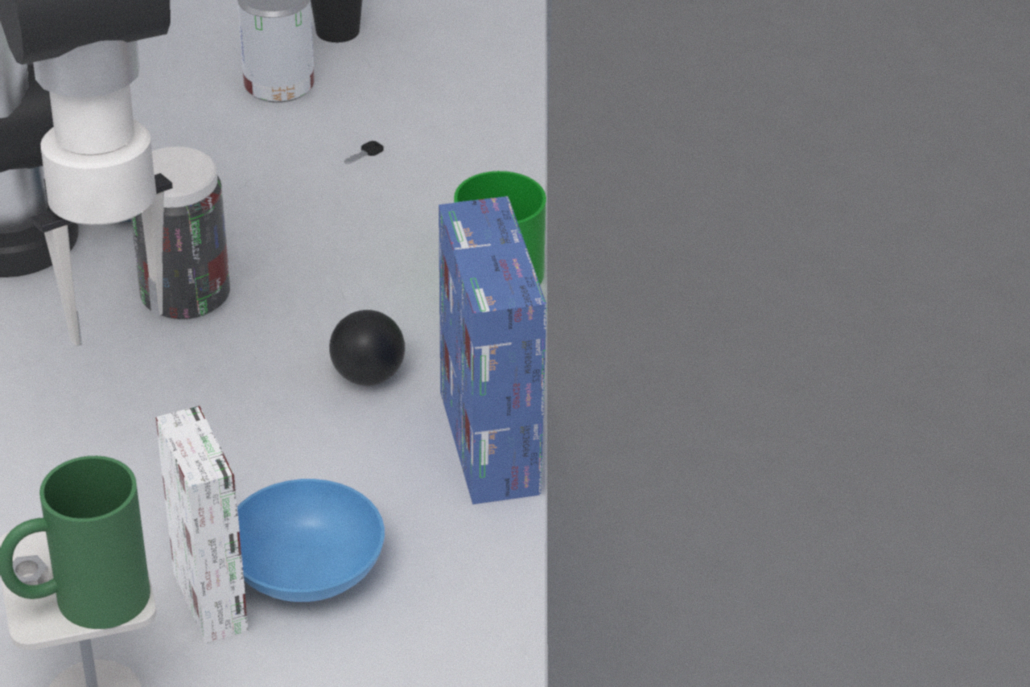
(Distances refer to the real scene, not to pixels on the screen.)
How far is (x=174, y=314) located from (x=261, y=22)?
1.233 feet

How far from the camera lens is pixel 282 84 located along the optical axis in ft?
7.623

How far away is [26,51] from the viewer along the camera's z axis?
4.952 feet

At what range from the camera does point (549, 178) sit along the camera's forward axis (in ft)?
11.804

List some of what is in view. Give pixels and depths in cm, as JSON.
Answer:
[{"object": "box", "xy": [492, 349], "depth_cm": 177.7}, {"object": "can", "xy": [276, 48], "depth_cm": 229.5}]

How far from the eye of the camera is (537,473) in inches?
73.80

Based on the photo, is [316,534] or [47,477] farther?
[316,534]

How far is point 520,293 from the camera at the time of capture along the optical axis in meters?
1.768

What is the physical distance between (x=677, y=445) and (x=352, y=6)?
957 mm

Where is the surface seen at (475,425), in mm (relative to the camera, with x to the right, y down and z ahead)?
(-32, 66, 1825)

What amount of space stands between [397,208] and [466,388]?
41.1cm

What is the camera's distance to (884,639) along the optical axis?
9.321ft

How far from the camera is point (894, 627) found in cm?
285.8

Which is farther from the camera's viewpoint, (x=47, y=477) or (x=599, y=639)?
(x=599, y=639)

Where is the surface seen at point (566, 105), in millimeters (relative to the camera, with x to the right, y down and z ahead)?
(85, -398, 3760)

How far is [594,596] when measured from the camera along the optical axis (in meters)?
2.892

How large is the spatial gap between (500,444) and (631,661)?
1024mm

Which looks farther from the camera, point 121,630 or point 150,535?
point 150,535
